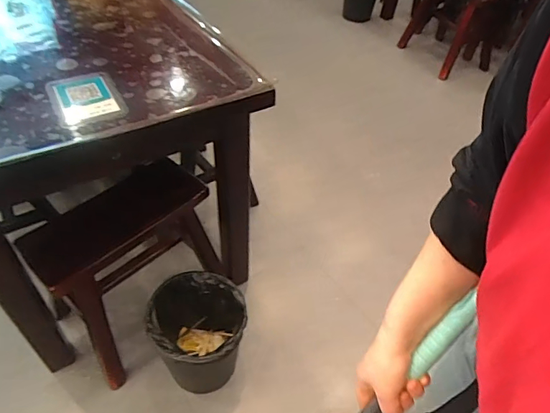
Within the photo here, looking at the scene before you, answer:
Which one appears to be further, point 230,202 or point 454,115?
point 454,115

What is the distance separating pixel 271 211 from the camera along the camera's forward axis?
5.263ft

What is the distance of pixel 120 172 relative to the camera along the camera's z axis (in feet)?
3.010

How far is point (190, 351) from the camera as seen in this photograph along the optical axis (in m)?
1.134

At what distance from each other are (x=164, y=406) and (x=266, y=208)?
2.453 ft

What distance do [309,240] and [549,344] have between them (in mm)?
1245

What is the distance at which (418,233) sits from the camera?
4.888ft

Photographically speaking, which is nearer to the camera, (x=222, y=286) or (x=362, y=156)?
(x=222, y=286)

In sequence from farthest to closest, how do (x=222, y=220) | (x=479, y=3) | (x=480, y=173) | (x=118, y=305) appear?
(x=479, y=3) > (x=222, y=220) > (x=118, y=305) > (x=480, y=173)

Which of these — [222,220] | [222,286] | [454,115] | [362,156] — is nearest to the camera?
[222,286]

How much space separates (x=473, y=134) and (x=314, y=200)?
31.37 inches

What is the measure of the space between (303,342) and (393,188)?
69.8cm

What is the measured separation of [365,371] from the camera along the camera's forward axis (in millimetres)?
496

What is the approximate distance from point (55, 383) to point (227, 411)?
454 mm

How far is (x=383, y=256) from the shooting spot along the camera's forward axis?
144.2 cm

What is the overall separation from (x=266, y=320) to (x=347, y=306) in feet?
0.838

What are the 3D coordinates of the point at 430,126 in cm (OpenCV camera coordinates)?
(66.0, -33.8, 184.3)

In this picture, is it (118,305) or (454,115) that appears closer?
(118,305)

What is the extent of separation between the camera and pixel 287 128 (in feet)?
5.767

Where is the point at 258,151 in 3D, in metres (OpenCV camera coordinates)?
(-0.066, -0.214, 1.699)

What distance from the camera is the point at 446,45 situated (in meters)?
2.202

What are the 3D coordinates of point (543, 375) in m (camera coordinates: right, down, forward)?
(0.137, 0.086, 0.221)

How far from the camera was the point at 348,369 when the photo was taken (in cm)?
121.2
